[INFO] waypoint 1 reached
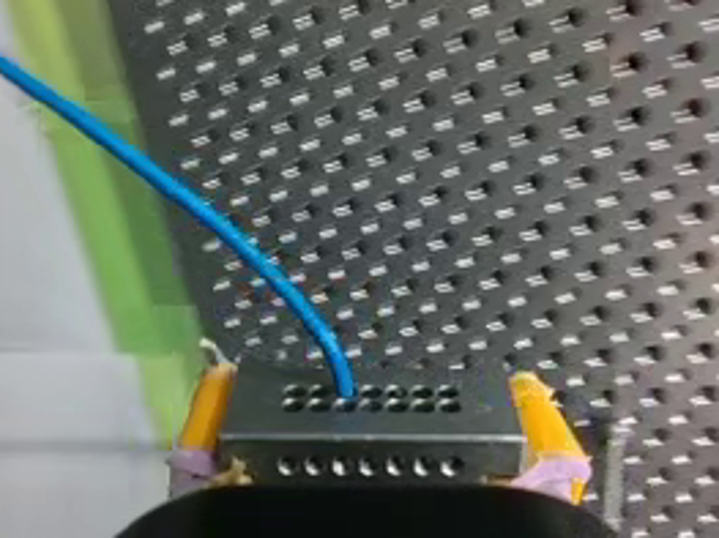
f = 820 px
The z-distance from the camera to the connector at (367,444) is 4.4 in.
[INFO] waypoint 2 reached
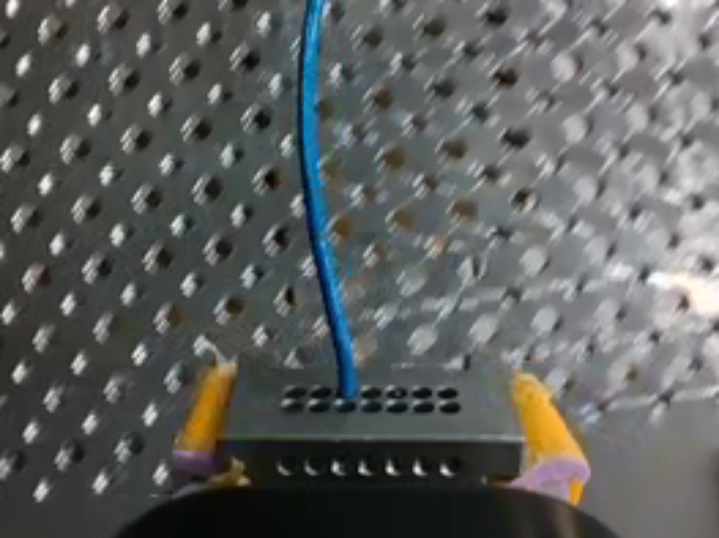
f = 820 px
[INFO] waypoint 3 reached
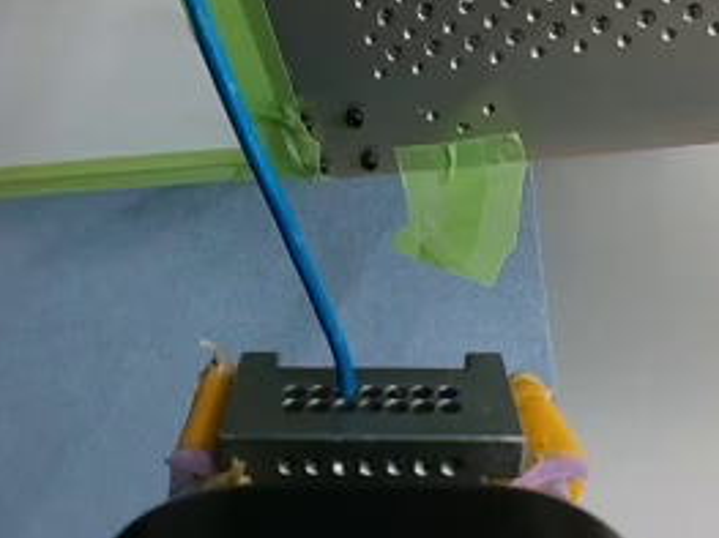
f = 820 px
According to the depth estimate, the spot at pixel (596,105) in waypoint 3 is 16.7 in from the camera.
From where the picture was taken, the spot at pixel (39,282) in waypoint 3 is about 25.5 in away.
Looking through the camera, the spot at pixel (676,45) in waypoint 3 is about 15.4 in away.
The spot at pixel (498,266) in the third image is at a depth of 16.8 in.
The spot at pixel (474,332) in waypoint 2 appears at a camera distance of 10.3 in.
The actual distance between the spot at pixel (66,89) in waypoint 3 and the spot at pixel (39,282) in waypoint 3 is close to 8.7 in.
